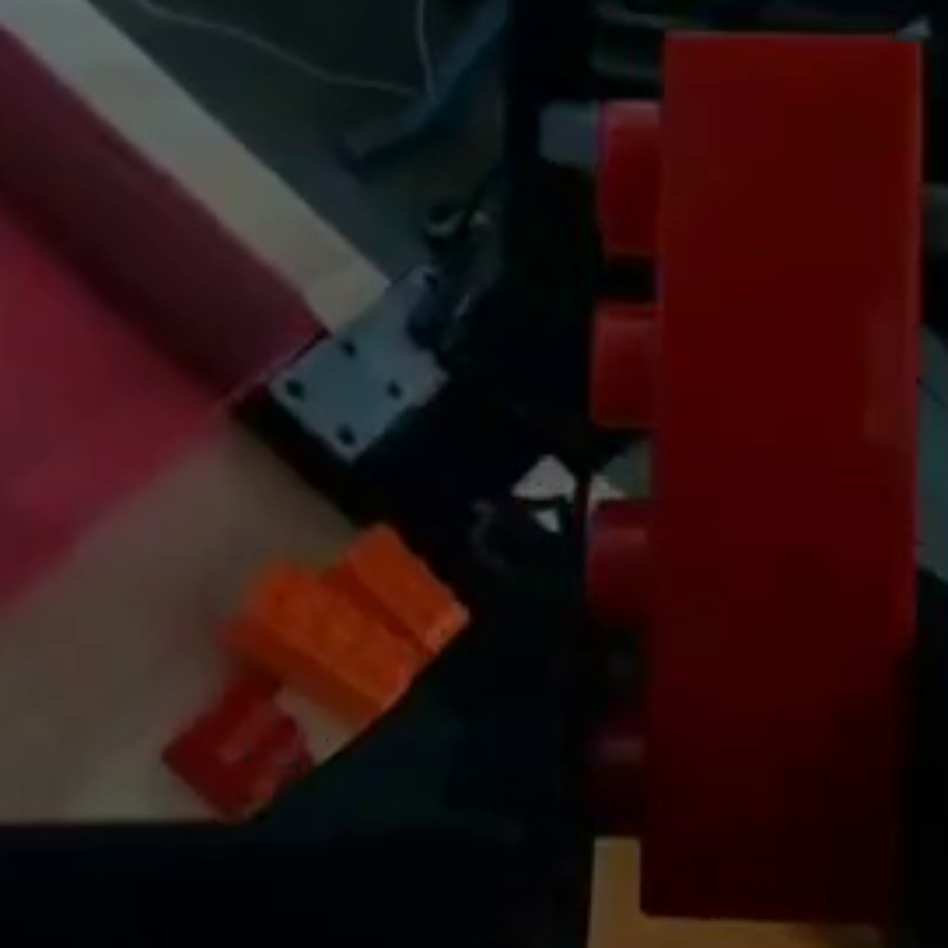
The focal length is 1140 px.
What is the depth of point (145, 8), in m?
2.338
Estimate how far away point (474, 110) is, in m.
2.848
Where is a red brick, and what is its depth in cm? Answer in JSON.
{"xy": [785, 463], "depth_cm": 8.2}
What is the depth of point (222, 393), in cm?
47.8
